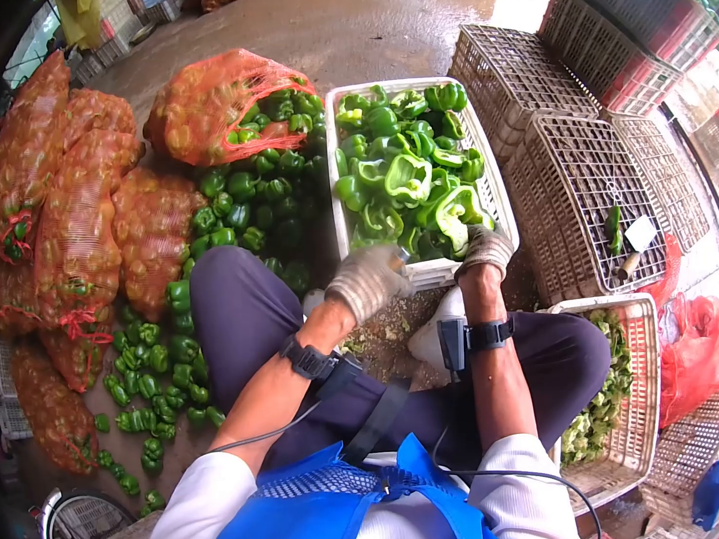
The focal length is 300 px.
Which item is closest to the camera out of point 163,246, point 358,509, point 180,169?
point 358,509

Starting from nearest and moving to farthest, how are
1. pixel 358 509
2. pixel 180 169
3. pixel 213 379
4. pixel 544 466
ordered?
pixel 358 509
pixel 544 466
pixel 213 379
pixel 180 169

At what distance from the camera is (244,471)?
0.852 feet

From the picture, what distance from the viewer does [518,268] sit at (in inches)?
31.23

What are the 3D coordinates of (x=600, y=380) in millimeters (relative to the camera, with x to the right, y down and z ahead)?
(312, 145, 274)

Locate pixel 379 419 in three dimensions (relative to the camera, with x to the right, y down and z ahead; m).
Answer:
(0.023, 0.200, 0.363)

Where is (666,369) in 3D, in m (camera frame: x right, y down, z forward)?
(1.065, 0.347, 0.570)

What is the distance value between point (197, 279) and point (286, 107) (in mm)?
680

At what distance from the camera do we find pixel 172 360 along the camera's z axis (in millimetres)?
747

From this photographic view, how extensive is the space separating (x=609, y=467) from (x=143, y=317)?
1.47 meters

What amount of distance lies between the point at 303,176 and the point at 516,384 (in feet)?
2.37

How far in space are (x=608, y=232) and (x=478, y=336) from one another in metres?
0.47

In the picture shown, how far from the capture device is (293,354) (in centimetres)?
32.5

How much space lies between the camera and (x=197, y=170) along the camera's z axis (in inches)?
30.51

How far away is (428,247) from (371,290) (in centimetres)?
28.5

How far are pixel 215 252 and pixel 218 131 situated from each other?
0.44 m

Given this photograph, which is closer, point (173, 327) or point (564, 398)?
point (564, 398)

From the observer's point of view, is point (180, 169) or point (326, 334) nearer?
point (326, 334)

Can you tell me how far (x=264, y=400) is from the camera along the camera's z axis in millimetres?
311

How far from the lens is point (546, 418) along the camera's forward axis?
28.9 cm

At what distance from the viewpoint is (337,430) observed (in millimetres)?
376

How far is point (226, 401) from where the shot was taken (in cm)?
34.4

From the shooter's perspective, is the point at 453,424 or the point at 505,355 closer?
the point at 505,355
